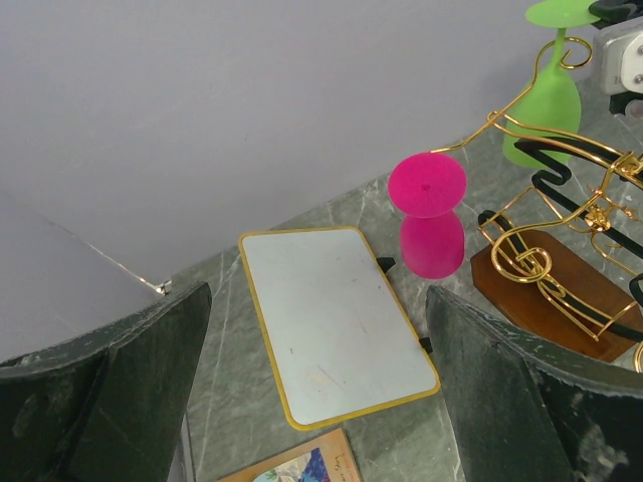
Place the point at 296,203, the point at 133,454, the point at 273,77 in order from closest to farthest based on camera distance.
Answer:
the point at 133,454
the point at 273,77
the point at 296,203

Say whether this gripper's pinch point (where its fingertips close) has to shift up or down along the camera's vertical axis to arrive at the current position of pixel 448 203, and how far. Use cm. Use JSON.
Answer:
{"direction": "up", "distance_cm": 5.7}

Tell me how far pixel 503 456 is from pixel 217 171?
0.599 metres

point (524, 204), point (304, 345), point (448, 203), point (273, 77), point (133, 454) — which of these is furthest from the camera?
point (524, 204)

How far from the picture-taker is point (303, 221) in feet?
2.472

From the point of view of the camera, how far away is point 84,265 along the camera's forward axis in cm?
61.0

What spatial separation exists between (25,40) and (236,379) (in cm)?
51.2

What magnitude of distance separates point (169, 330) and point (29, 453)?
0.048 m

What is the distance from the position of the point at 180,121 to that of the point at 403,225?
1.100 ft

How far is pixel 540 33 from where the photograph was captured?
62.7 cm

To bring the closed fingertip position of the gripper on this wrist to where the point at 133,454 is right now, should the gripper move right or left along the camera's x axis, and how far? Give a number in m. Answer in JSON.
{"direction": "left", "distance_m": 0.045}

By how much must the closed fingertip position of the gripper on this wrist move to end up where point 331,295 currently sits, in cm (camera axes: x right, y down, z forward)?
(1.4, 5.6, 41.5)

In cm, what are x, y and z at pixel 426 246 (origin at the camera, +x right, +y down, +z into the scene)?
(12.2, 0.3, 45.4)

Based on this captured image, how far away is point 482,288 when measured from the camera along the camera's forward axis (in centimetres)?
57.9

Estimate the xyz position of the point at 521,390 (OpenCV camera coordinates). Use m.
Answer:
(0.041, 0.030, 0.080)

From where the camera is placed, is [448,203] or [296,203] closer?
[448,203]

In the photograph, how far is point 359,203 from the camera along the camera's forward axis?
737mm

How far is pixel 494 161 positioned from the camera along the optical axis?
0.700m

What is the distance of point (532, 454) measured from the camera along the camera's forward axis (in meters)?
0.075

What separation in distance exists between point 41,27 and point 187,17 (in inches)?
5.85

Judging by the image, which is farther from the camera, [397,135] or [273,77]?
[397,135]

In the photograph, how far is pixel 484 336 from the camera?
101 millimetres

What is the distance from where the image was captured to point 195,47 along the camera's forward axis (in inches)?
18.69

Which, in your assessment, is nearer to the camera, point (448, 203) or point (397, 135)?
point (448, 203)

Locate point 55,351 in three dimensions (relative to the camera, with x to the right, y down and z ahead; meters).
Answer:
(-0.054, 0.022, 0.079)

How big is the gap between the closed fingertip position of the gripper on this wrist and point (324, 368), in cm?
36.0

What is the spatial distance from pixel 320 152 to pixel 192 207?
0.775 feet
